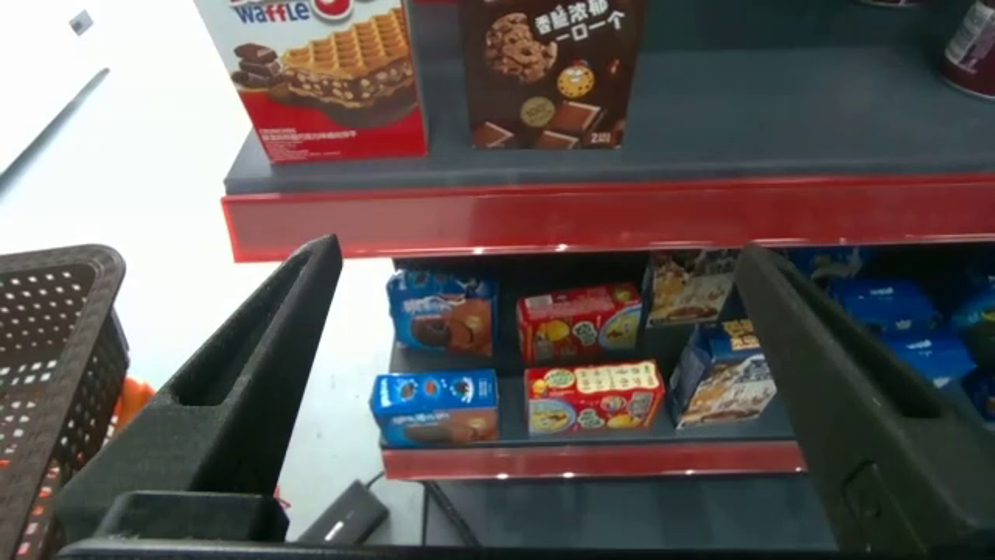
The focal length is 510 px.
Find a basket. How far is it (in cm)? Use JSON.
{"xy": [59, 308], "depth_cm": 33.1}
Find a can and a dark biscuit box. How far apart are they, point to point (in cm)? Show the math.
Can: pixel (969, 59), depth: about 31.7 cm
Dark biscuit box: pixel (551, 49), depth: about 23.5 cm
Difference in the image plane: about 27.4 cm
Depth difference = 31.7 - 23.5 = 8.2 cm
Straight-line distance = sqrt(difference in the image plane^2 + depth difference^2) = sqrt(27.4^2 + 8.2^2) = 28.6 cm
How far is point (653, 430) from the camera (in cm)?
56.2
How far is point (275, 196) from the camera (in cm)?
27.4
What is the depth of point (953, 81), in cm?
32.7
